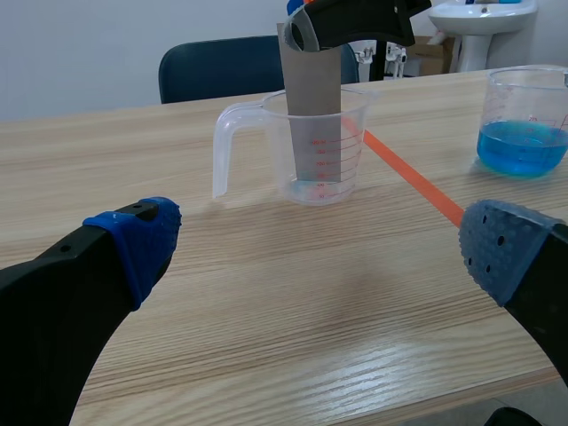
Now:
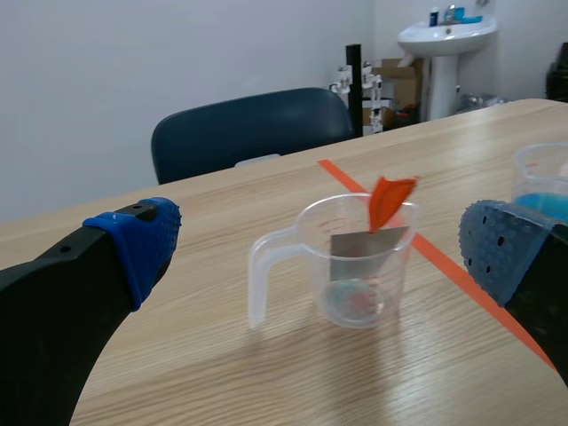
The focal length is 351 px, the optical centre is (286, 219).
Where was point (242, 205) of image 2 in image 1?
hidden
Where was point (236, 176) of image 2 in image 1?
[234, 101]
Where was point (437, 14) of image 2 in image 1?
out of view
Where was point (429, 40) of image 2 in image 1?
[463, 16]
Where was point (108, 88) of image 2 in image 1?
[129, 26]
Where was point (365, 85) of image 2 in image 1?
[388, 58]
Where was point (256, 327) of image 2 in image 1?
[218, 200]
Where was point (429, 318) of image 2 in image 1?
[379, 206]
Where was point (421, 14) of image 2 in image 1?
out of view
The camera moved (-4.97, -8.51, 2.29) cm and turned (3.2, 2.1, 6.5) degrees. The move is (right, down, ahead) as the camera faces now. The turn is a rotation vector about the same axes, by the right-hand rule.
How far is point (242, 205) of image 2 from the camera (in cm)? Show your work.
Same point in image 1: hidden, so can't triangulate
Depth by eye: about 49.9 cm
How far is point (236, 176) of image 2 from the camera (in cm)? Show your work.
Same point in image 1: (234, 101)
Lens distortion: small
Corrected for the turn = (234, 101) rotated by (-3.2, -2.1, -6.5) degrees = (210, 129)
Parallax in y = 129 - 176 = -47 px
Pixels from centre = 129 - 219 = -90 px
Depth = (focal length * move down - pixels from centre * move ahead) / parallax = (351 * (-8.51) - (-90) * 2.29) / (-47) = (-2987.01 - (-206.1)) / (-47) = -2780.91 / (-47) = 59.2 cm
